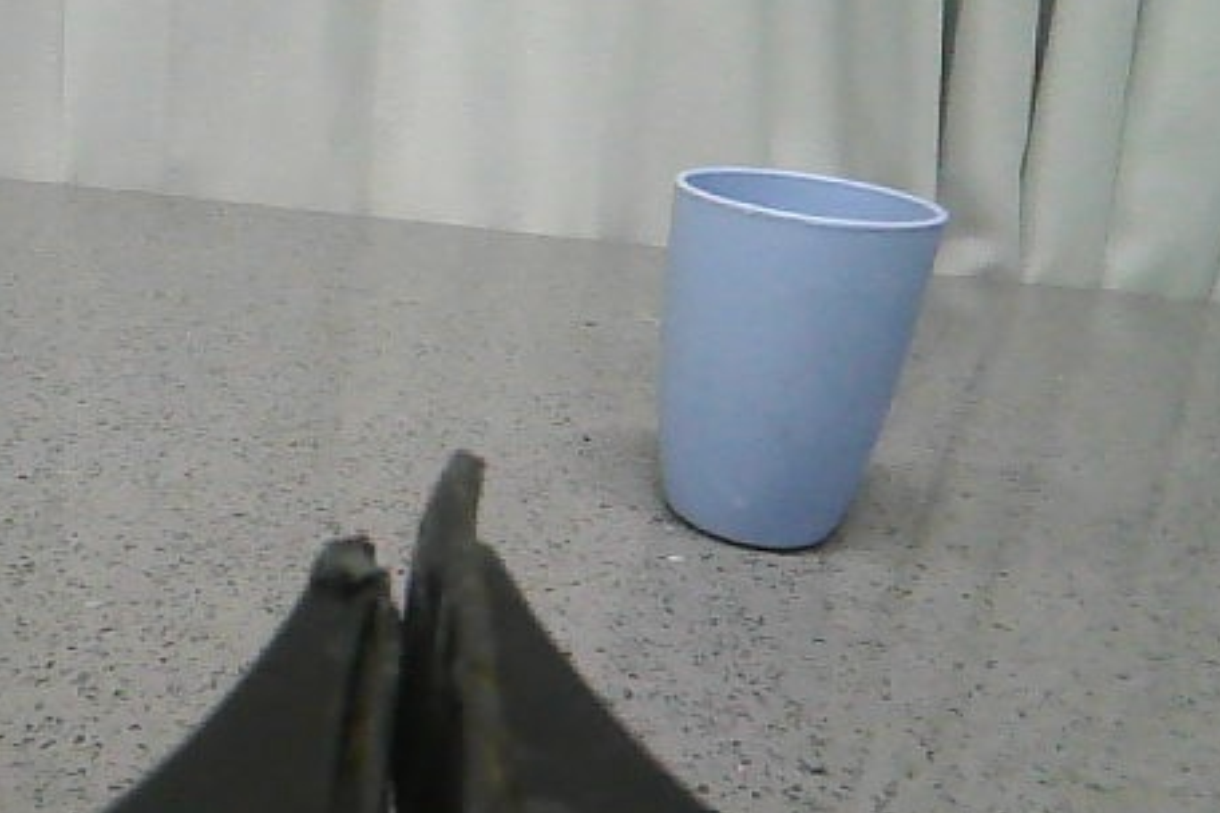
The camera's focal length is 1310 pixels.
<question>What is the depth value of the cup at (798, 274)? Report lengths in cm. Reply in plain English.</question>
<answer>36.4 cm or so.</answer>
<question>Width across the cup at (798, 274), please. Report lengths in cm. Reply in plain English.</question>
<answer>6.8 cm or so.</answer>
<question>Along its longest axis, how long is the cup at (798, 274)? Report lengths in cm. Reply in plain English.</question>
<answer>Around 12.2 cm long.</answer>
